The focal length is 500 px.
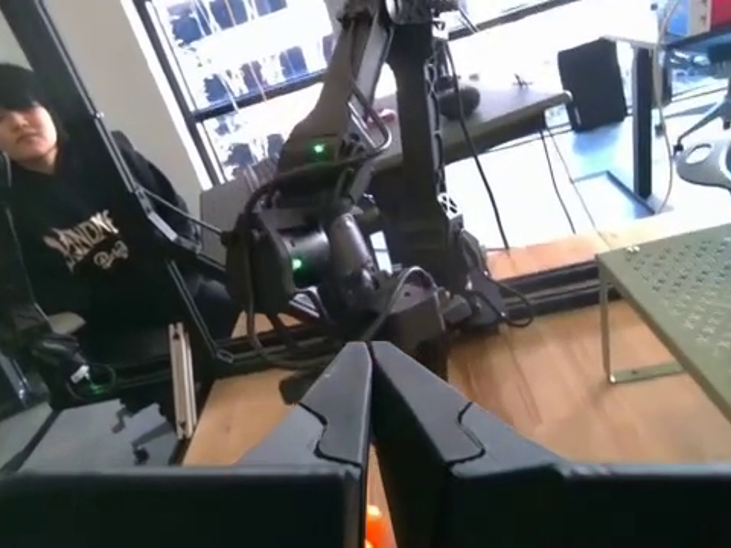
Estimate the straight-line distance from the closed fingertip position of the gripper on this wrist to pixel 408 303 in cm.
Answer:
29.6

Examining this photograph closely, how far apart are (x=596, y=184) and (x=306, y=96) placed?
6.561 ft

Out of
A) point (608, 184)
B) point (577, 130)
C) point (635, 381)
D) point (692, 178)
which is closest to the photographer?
point (692, 178)

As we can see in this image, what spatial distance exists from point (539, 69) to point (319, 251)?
3.62 m

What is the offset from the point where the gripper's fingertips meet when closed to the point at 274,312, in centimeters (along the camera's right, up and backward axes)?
(-6.9, -1.0, -25.0)

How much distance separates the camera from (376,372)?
8.8cm

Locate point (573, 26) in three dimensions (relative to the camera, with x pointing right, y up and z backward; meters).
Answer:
(1.372, 1.645, -3.355)

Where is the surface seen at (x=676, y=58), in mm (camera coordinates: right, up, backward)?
(1724, 1200, -2850)

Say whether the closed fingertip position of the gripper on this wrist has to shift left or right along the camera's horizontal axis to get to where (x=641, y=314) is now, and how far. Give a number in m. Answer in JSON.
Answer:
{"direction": "right", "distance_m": 0.211}

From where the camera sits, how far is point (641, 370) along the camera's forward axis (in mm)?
533

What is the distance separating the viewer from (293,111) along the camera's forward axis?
3546 mm

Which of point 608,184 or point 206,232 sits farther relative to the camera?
point 608,184

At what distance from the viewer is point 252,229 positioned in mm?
357

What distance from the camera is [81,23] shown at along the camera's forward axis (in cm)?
287.1

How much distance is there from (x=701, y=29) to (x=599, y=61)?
143.6cm

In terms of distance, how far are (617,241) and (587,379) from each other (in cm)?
29.5

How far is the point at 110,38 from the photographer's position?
2.96 m

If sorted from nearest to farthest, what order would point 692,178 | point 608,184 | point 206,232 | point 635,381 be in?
point 692,178 → point 635,381 → point 206,232 → point 608,184

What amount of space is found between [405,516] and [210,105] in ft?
12.30

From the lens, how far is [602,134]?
3.35 meters

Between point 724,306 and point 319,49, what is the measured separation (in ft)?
11.42

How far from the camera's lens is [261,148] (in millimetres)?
3608

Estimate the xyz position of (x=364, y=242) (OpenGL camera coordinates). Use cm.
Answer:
(-0.2, 2.6, -41.6)

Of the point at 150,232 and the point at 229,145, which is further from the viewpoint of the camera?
the point at 229,145

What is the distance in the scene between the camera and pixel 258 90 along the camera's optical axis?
344.8 centimetres

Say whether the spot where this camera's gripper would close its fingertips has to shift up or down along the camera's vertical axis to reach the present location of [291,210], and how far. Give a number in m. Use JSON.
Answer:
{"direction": "up", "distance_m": 0.068}

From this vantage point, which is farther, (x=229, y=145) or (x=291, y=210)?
(x=229, y=145)
